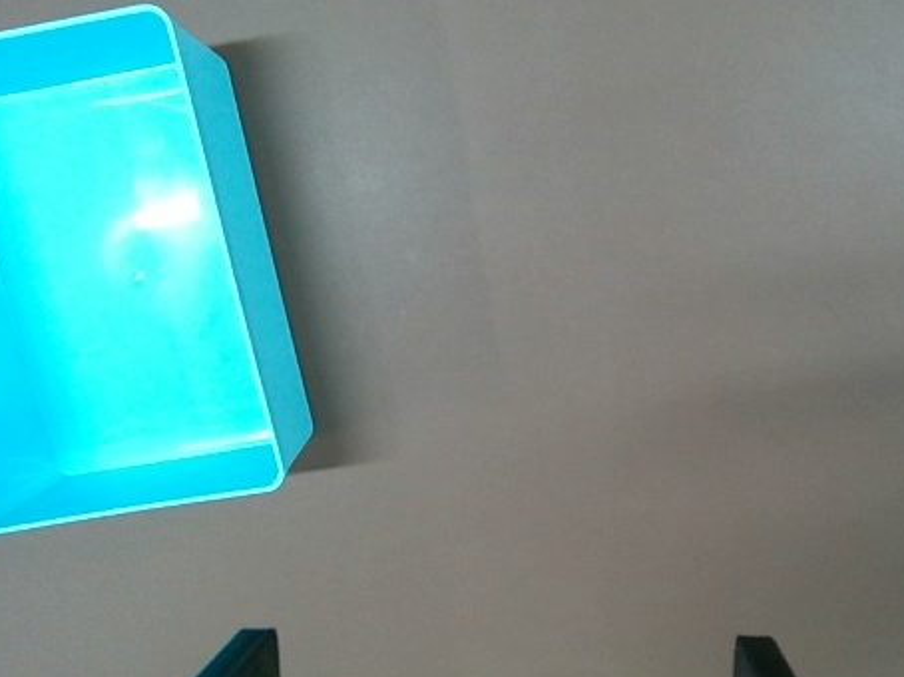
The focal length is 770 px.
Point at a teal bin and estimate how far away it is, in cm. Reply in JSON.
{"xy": [267, 313], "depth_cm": 58.0}
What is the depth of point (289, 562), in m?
0.662
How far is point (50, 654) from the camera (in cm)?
68.5
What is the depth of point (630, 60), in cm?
56.5
